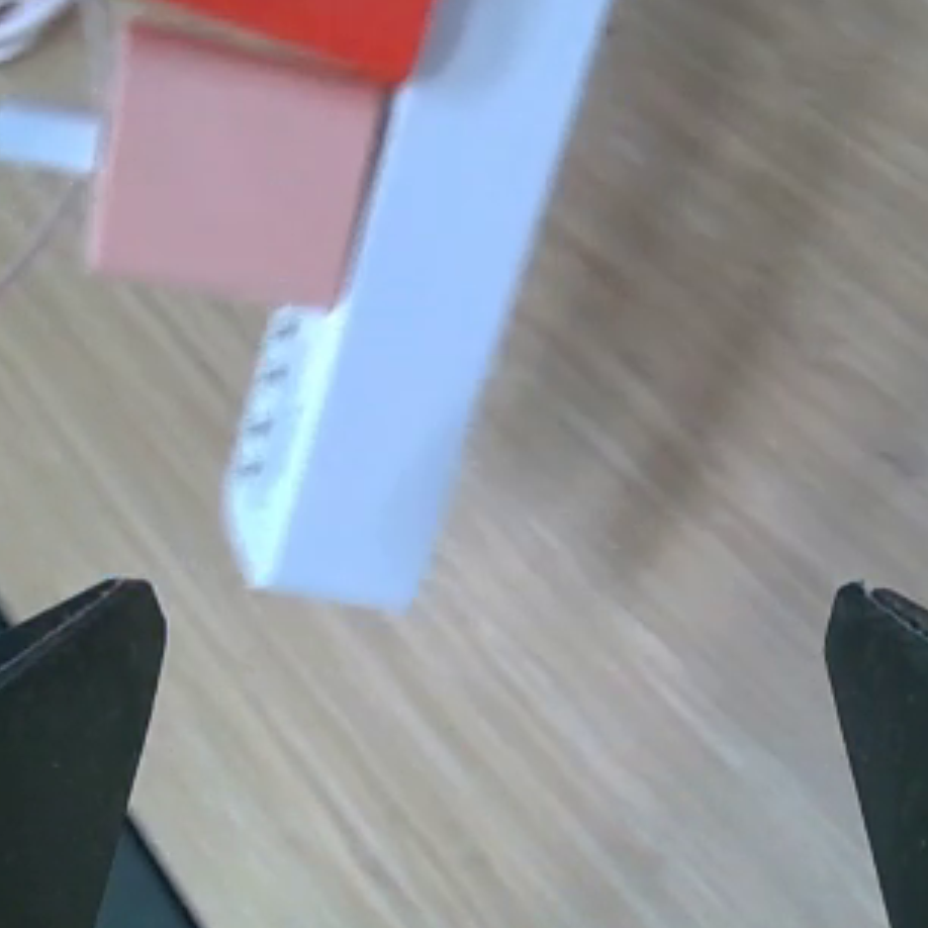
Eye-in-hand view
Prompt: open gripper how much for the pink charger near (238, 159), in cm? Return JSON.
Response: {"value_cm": 4.1}

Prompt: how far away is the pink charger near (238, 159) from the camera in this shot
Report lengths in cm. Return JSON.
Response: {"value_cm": 19.3}

